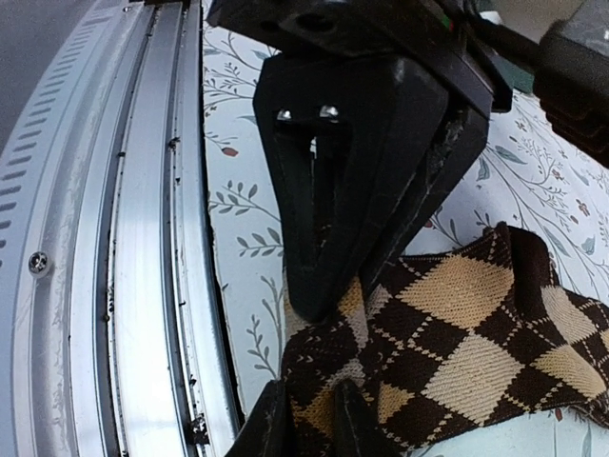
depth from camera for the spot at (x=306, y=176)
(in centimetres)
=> 10.8
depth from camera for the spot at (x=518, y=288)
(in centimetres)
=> 12.2
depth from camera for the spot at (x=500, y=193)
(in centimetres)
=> 18.1
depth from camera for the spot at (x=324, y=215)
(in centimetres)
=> 10.9
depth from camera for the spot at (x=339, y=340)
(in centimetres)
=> 9.1
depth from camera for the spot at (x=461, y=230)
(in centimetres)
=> 15.7
